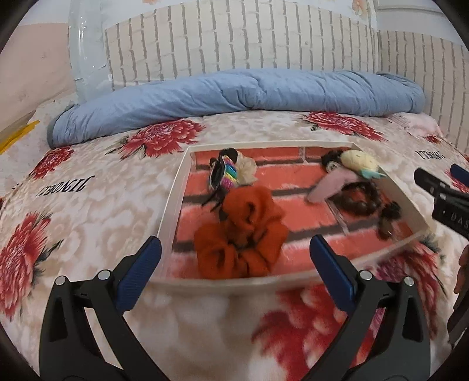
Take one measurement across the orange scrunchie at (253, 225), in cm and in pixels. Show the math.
Physical size ≈ 8.3 cm
Edge pixels: (194, 235), (287, 229)
Size in pixels = √((287 − 194)² + (235 − 229)²) = 93 px
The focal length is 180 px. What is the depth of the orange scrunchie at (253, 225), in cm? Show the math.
Depth = focal length × physical size / size in pixels = 180 × 8.3 / 93 = 16.1 cm
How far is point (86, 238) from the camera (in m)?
0.185
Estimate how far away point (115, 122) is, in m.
0.529
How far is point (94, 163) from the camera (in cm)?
37.6
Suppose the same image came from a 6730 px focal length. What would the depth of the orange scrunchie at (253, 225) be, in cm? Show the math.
Depth = focal length × physical size / size in pixels = 6730 × 8.3 / 93 = 600.6 cm
